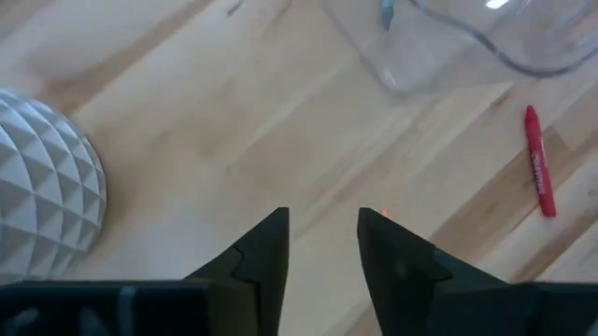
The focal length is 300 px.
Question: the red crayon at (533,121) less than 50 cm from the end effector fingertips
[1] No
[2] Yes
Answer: [2] Yes

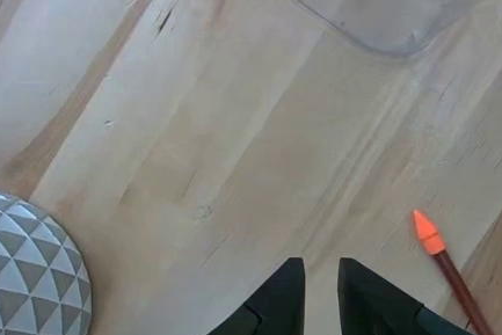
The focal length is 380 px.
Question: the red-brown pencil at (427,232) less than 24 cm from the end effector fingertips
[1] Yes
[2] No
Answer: [1] Yes

